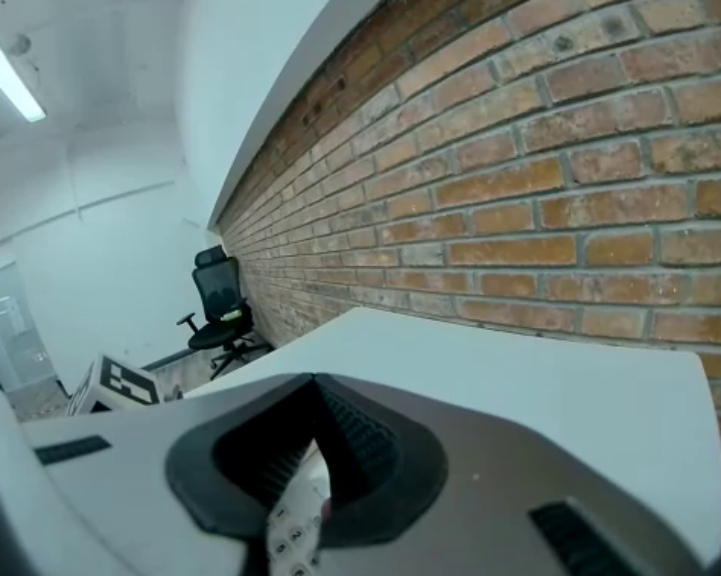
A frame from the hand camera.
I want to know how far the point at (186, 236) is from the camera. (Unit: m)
2.192 m

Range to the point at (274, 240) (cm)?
111.7 cm

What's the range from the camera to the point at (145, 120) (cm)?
165.5 cm

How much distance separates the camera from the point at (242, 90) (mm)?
531 mm

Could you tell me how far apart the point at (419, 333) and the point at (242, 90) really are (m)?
0.903 m

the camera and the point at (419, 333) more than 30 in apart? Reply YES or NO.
NO

